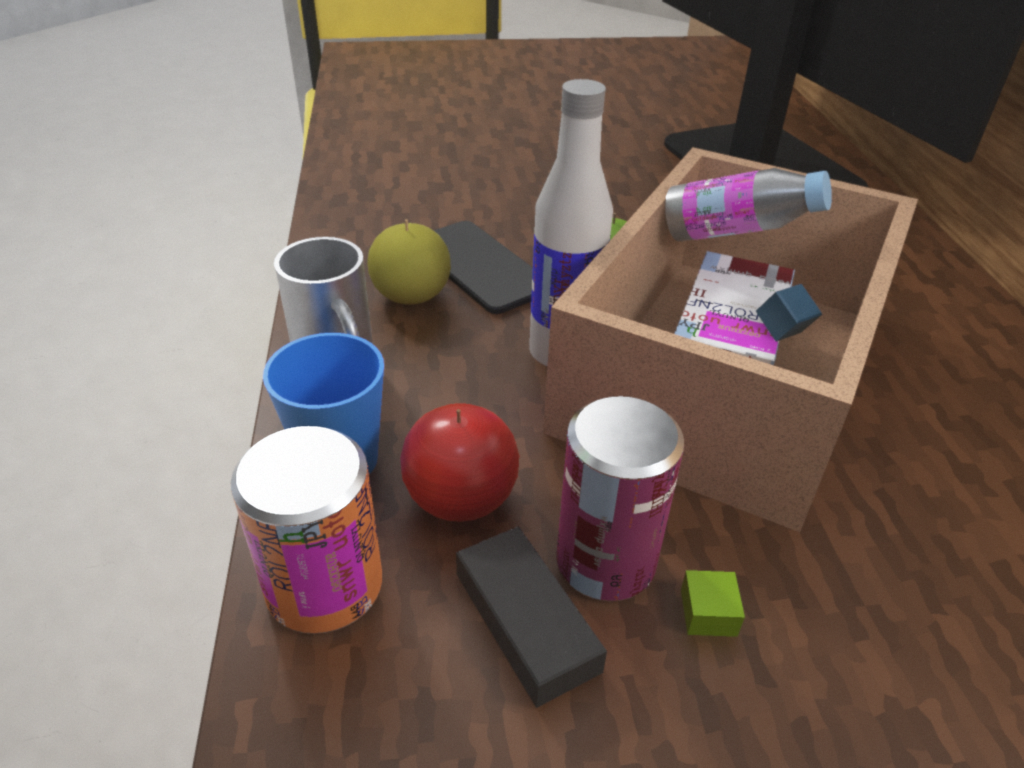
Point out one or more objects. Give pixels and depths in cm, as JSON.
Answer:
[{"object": "bottle", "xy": [744, 203], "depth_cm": 63.0}, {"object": "block", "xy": [712, 603], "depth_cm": 48.4}]

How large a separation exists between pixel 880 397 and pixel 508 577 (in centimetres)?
37.2

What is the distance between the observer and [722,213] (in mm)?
642

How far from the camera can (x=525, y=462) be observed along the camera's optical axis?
23.58 inches

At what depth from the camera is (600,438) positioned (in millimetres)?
446

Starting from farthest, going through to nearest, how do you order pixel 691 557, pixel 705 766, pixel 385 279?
pixel 385 279
pixel 691 557
pixel 705 766

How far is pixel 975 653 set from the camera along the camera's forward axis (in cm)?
48.5

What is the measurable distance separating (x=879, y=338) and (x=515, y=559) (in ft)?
1.415

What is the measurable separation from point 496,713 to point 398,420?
0.830 feet

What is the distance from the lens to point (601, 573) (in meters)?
0.486

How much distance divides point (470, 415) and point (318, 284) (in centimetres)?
15.5

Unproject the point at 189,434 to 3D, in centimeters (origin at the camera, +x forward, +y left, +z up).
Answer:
(156.6, 63.4, -9.9)

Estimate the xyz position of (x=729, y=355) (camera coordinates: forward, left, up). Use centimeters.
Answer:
(50.9, -13.9, 1.8)

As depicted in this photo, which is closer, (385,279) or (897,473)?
(897,473)

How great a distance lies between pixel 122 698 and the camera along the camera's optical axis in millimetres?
1153

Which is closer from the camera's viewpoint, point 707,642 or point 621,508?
point 621,508

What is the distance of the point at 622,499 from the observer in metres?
0.440

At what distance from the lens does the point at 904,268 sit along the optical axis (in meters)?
0.819
